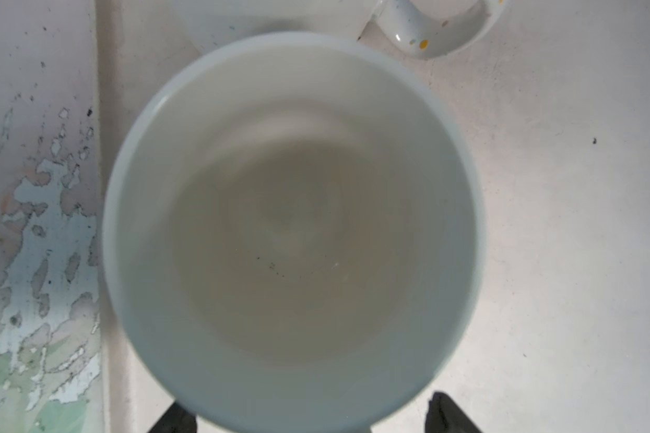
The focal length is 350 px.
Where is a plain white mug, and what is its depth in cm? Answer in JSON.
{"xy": [293, 234], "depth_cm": 16.7}
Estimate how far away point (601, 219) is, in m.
0.18
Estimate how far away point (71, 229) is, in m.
0.17
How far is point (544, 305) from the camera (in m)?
0.18
